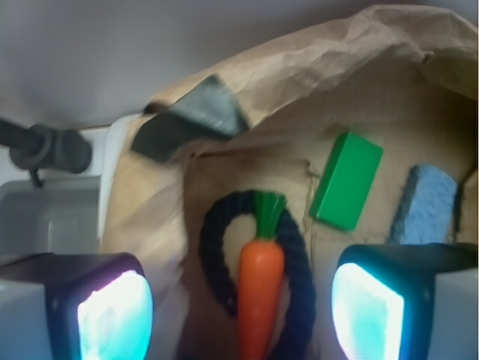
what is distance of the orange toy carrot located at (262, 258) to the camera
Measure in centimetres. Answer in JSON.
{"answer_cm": 15.0}
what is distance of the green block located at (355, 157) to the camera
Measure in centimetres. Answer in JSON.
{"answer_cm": 16.1}
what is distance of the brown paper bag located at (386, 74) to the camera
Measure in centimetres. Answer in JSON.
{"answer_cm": 14.1}
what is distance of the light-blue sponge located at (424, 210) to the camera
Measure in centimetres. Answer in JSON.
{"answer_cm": 14.6}
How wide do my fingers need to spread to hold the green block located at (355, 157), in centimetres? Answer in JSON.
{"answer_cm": 3.1}
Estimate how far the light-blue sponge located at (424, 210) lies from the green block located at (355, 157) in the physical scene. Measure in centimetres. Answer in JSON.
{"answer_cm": 5.3}
